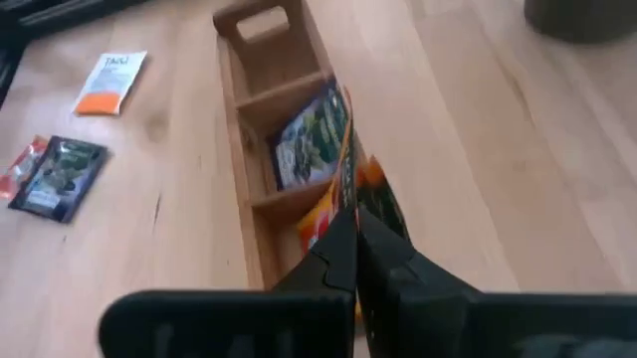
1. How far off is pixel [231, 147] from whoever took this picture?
0.209 metres
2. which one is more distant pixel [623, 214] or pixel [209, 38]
pixel [209, 38]
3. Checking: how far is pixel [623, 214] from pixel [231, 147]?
0.238 metres
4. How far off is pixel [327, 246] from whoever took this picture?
0.077 metres
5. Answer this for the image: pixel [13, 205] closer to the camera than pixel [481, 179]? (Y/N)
N
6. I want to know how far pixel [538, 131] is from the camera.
0.216 metres
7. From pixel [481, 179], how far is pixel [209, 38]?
0.299 metres
